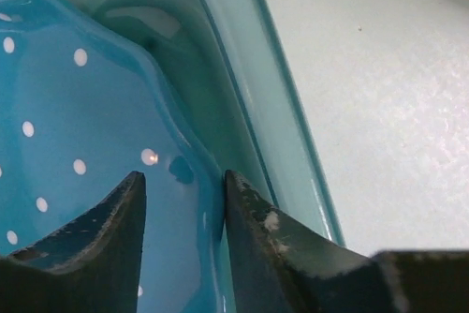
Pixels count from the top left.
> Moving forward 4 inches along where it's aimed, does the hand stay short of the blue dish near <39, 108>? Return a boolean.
false
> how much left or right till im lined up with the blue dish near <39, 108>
7.4 centimetres to the left
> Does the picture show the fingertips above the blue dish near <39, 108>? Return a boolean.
false
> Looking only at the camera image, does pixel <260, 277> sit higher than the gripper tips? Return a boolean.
false
